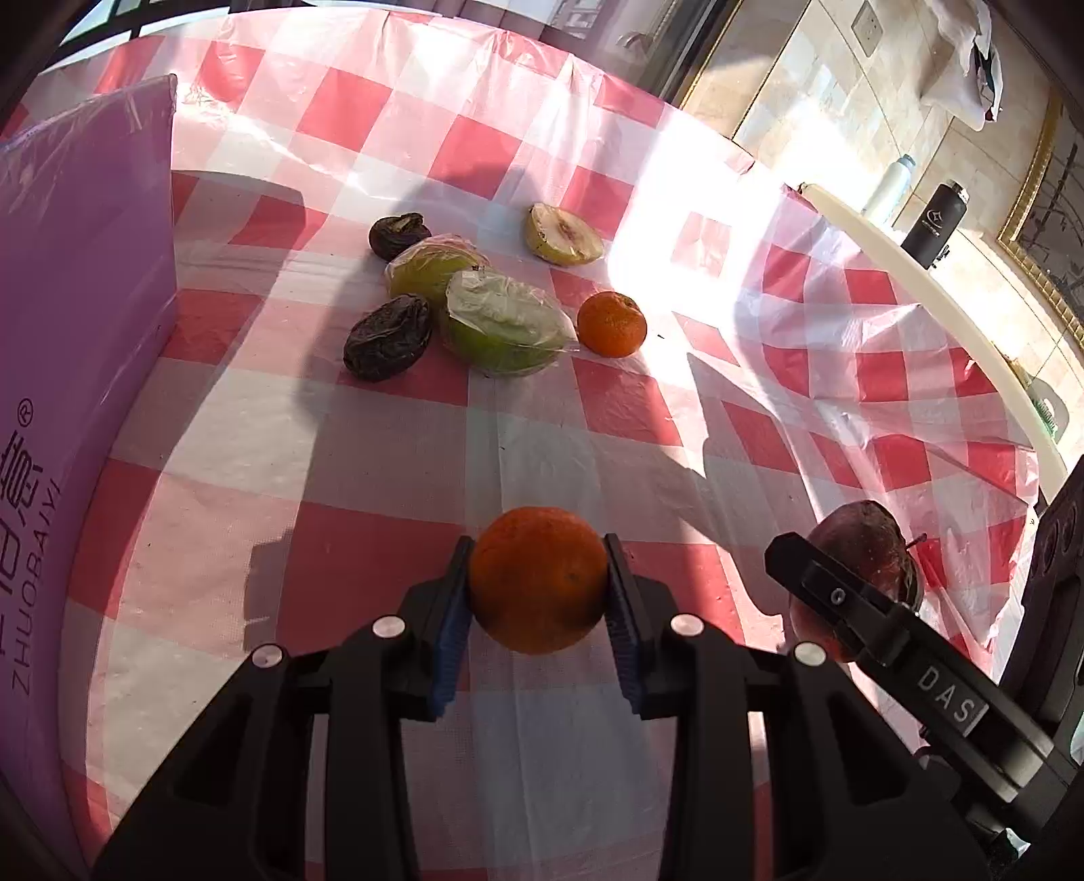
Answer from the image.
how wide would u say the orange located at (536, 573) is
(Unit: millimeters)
about 34 mm

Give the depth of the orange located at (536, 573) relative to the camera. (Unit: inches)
about 4 in

